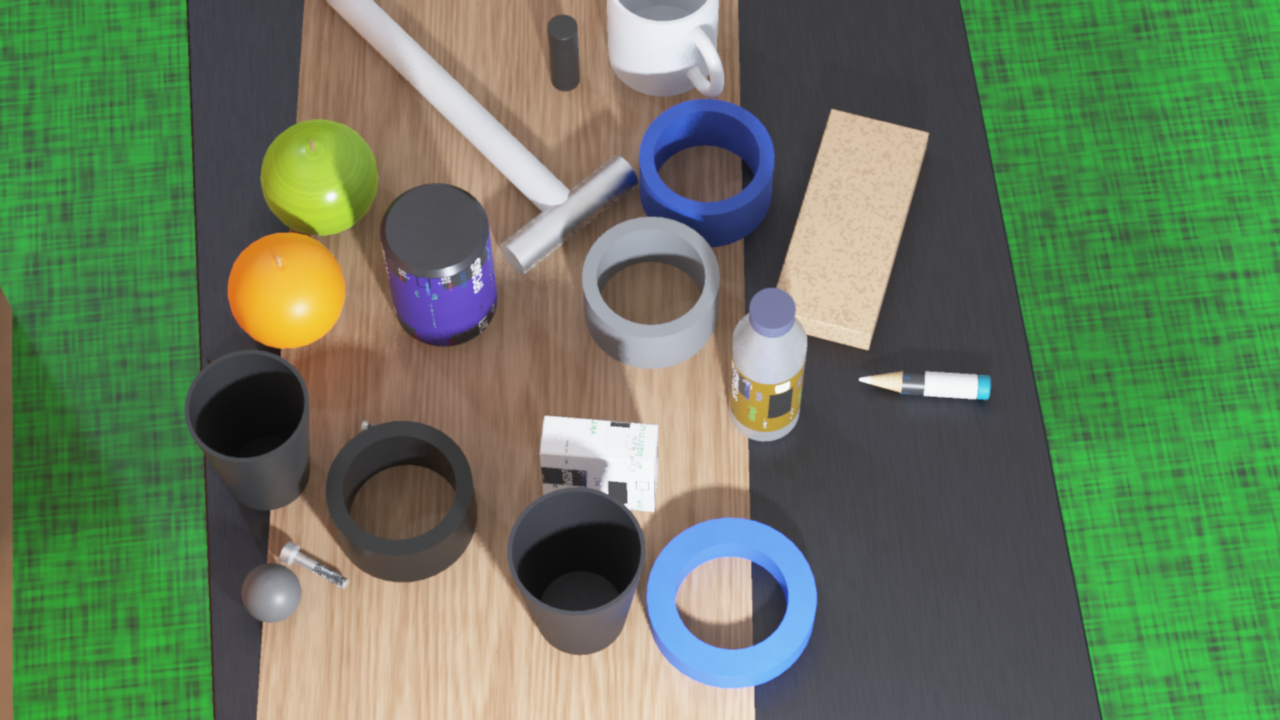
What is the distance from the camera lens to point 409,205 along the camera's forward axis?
1.76m

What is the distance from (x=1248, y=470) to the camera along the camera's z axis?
2.47 metres

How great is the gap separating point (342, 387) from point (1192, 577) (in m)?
0.96

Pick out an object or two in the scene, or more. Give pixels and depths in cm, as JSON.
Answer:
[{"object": "mug", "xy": [665, 45], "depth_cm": 186.7}, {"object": "cup", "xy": [577, 566], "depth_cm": 174.9}]

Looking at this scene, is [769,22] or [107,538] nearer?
[769,22]

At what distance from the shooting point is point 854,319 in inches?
71.60

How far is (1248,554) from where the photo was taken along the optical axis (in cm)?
242.8

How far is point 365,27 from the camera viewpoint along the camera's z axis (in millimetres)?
1932

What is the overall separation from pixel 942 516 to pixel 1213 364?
0.82m

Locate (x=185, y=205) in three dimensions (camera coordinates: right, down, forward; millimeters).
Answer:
(-457, -155, 2603)

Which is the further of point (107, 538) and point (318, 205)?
point (107, 538)

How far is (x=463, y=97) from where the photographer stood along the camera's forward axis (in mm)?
1900

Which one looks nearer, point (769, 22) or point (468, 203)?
point (468, 203)

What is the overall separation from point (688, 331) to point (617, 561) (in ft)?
0.58

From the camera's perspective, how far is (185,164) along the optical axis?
8.610ft

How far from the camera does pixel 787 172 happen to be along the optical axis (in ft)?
6.23

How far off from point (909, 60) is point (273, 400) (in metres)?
0.55

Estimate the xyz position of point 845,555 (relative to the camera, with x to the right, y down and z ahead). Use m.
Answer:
(0.140, 0.133, 1.764)
